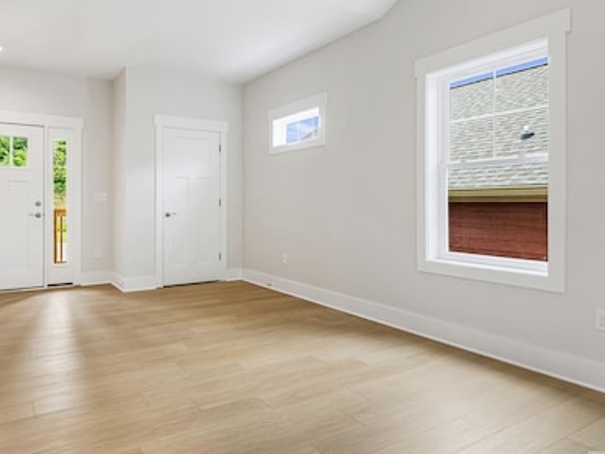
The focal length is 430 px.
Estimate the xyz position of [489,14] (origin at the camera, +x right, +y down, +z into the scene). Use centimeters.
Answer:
(129, -150, 318)

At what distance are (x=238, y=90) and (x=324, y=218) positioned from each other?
2.49 m

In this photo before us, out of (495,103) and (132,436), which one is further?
(495,103)

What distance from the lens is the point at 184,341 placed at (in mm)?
3314

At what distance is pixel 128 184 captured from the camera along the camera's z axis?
16.7 feet

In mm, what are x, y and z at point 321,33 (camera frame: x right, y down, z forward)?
(166, -1915, 4255)

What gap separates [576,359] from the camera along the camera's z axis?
2819mm

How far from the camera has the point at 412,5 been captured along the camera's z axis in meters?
3.68

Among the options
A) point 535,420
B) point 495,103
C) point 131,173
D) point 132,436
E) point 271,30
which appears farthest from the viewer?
point 131,173

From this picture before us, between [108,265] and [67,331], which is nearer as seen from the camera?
[67,331]

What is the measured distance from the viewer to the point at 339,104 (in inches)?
173

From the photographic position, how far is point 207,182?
5746 mm

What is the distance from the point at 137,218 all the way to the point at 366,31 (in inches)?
131

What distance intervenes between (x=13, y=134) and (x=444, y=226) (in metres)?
4.89

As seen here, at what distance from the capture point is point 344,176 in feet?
14.5

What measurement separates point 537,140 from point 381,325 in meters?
1.88

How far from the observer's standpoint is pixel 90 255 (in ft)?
17.7

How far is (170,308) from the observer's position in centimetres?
430

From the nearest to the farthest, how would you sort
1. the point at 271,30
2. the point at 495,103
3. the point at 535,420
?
the point at 535,420 < the point at 495,103 < the point at 271,30

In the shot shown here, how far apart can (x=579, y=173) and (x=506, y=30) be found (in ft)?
3.56

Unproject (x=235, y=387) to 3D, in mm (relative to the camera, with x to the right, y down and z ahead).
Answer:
(-401, 933, 2532)

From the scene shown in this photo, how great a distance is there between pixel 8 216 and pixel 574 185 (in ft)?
18.1

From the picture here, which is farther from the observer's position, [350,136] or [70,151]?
[70,151]
